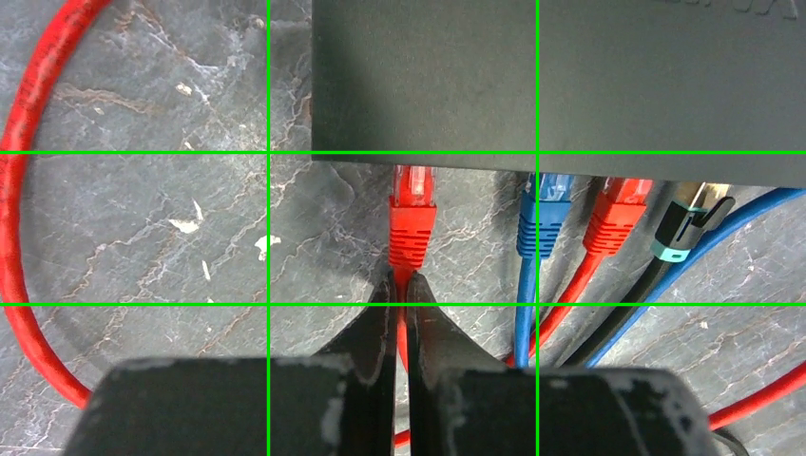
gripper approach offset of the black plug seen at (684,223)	1.1 centimetres
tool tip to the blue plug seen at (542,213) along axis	0.7 centimetres
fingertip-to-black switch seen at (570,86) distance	8.3 centimetres
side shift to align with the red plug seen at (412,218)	right 0.3 centimetres
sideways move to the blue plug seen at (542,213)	right 4.5 centimetres
